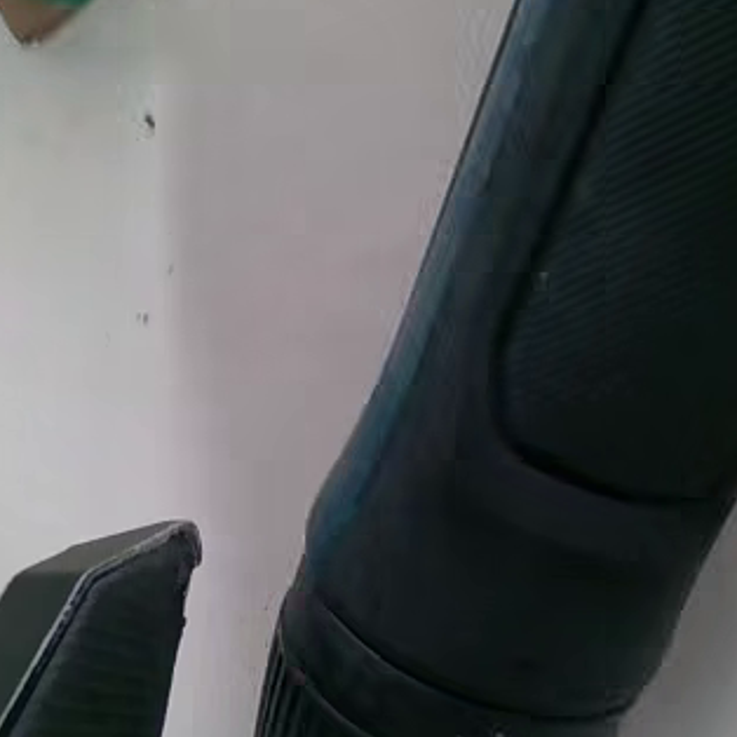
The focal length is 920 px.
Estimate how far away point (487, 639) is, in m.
0.086
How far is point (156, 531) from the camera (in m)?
0.106
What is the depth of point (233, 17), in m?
0.104
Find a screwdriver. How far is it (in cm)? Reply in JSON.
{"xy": [698, 151], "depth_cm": 6.8}
